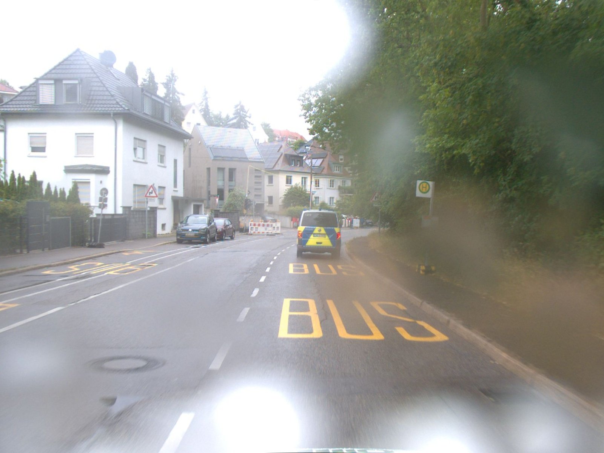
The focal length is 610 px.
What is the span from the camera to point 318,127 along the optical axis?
40.9m

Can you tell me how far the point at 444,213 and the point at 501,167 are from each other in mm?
4299

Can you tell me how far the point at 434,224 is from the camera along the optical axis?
21630 millimetres

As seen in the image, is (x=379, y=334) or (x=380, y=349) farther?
(x=379, y=334)

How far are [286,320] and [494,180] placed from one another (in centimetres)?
931

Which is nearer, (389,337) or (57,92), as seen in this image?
(389,337)

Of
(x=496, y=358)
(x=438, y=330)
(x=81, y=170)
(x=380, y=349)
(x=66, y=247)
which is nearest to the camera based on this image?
(x=496, y=358)

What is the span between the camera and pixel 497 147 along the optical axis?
551 inches

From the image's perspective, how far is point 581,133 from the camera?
38.6 ft

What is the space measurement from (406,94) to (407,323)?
1723 centimetres

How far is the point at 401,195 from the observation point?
85.4ft

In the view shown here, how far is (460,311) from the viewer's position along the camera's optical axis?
32.2 ft

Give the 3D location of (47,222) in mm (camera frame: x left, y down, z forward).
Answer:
(9784, -160, 23660)

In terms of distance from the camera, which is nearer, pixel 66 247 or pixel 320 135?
pixel 66 247

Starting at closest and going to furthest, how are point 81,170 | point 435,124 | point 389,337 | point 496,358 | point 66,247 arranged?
point 496,358 → point 389,337 → point 435,124 → point 66,247 → point 81,170

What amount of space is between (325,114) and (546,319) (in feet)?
101

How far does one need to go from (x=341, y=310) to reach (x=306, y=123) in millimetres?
35482

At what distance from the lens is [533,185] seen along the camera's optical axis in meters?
14.5

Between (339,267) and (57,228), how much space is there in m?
11.9

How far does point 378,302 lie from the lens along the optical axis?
1189 centimetres

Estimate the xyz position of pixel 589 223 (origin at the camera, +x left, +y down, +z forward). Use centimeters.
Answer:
(-621, -7, 1307)

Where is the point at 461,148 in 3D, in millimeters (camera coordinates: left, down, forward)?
(-3983, -1846, 15113)

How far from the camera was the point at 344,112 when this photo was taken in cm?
3745
